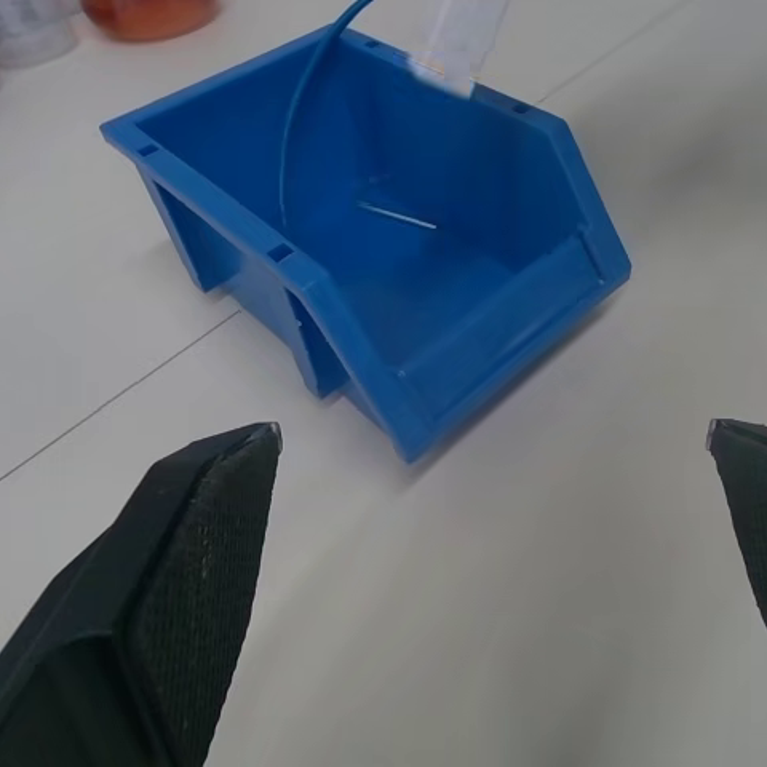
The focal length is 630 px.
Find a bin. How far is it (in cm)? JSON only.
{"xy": [414, 376], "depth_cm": 21.2}
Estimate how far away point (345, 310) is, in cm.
19.9
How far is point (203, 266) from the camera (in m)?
0.294
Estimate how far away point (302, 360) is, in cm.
25.3
